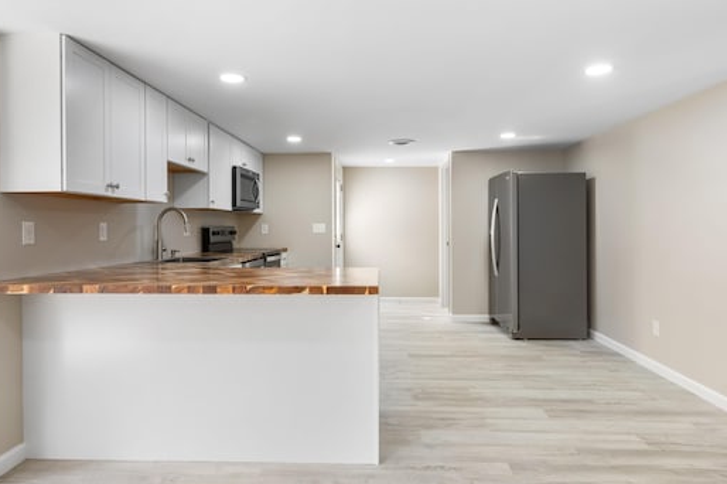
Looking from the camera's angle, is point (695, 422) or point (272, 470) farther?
point (695, 422)

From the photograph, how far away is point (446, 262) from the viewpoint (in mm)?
7031

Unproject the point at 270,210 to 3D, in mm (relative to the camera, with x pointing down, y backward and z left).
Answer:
(-407, -6090, 1179)

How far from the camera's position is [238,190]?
15.6 ft

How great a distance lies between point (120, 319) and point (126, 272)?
0.33 m

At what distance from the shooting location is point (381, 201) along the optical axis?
7710 millimetres

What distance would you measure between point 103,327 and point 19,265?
506mm

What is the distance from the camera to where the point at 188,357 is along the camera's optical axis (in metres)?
2.47

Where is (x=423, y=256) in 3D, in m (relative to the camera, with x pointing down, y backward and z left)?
(0.24, -7.74, -0.97)

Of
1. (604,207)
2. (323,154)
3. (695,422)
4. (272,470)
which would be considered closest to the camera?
(272,470)

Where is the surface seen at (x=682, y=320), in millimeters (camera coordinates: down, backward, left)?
(588, -3592, -2392)

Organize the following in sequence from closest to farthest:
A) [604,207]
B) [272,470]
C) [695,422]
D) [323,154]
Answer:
1. [272,470]
2. [695,422]
3. [604,207]
4. [323,154]

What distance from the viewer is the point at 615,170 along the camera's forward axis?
4.59 meters

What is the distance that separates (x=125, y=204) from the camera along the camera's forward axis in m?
3.37

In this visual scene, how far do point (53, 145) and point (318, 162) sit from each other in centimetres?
390

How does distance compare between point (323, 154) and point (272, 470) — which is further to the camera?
point (323, 154)

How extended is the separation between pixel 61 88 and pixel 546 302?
459 centimetres

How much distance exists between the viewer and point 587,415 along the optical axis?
306cm

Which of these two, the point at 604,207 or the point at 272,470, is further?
the point at 604,207

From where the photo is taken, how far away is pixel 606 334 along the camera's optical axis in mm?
4841

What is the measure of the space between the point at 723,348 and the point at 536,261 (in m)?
2.04

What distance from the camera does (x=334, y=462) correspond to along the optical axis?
245 centimetres

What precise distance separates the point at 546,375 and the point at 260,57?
10.4 ft
